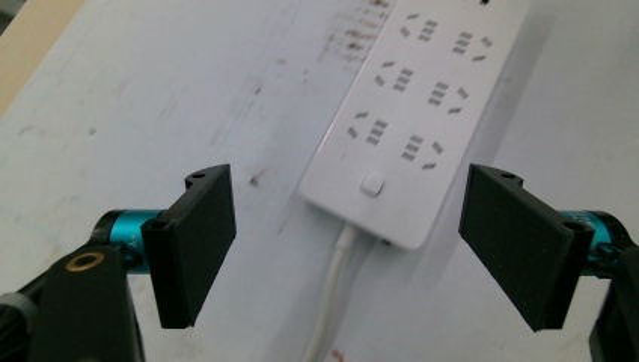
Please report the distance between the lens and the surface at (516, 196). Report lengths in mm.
Approximately 84 mm

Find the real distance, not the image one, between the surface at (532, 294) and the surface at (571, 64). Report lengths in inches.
Approximately 9.5 in

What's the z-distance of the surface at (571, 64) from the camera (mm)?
Approximately 241 mm

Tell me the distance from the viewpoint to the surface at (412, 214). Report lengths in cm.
Approximately 20.2 cm

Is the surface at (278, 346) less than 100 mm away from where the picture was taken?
No

